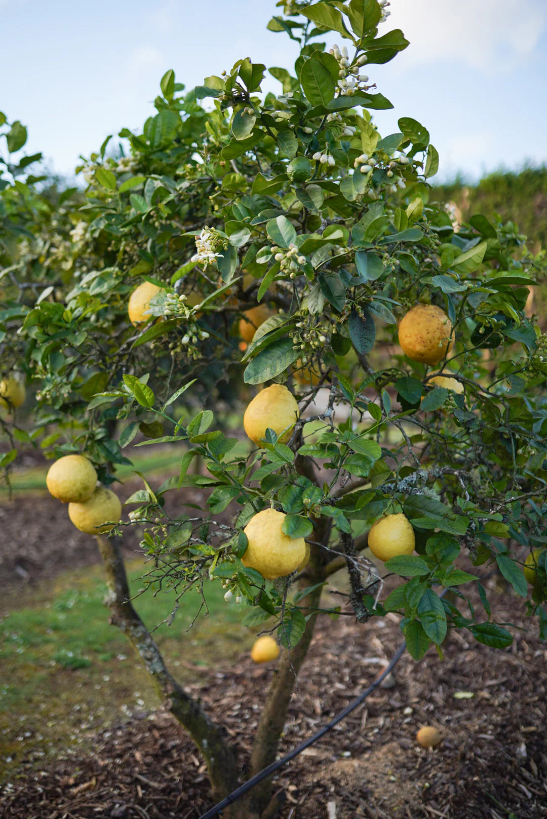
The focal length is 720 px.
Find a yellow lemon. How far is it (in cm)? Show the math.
Position in the image: (272, 546)
Edge pixels: (256, 514), (286, 575)
Apparent span = √((286 - 256)² + (575 - 514)²) = 68 px
Actual span ≈ 7.8 cm
Depth = focal length · actual span / apparent span = 720 · 7.8 / 68 = 82.6 cm
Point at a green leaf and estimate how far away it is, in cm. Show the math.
Position in the image: (270, 362)
Edge pixels: (245, 381), (292, 345)
Apparent span = √((292 - 245)² + (381 - 345)²) = 59 px
Actual span ≈ 7.1 cm
Depth = focal length · actual span / apparent span = 720 · 7.1 / 59 = 86.6 cm
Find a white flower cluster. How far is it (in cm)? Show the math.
Position in the image: (370, 165)
Edge pixels: (354, 159), (405, 183)
Apparent span = √((405 - 354)² + (183 - 159)²) = 56 px
Actual span ≈ 7.0 cm
Depth = focal length · actual span / apparent span = 720 · 7.0 / 56 = 90.0 cm
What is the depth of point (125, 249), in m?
1.217
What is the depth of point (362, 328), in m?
0.888
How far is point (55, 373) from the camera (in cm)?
113.0
